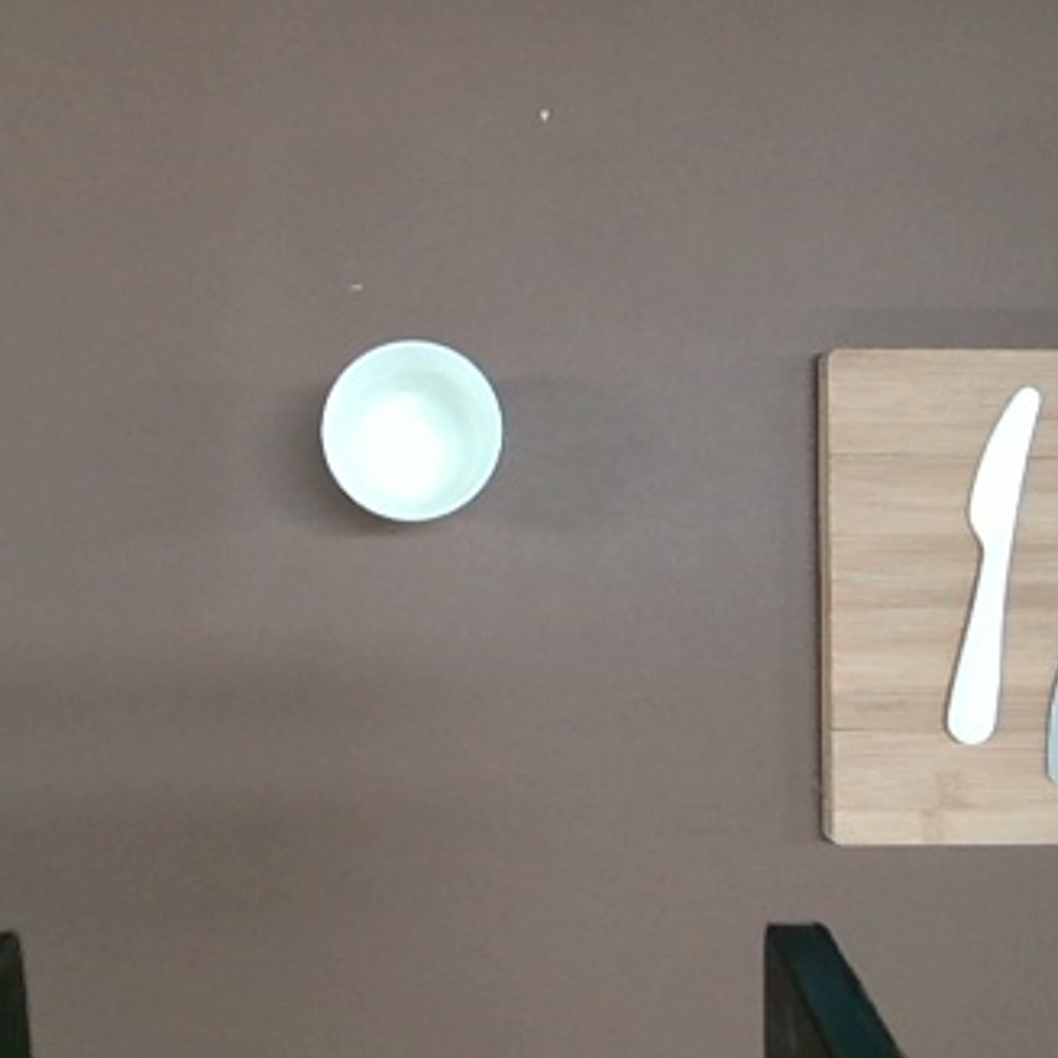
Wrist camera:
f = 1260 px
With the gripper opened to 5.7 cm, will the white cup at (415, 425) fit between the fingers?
No.
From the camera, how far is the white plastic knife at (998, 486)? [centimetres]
Around 60.1 cm.
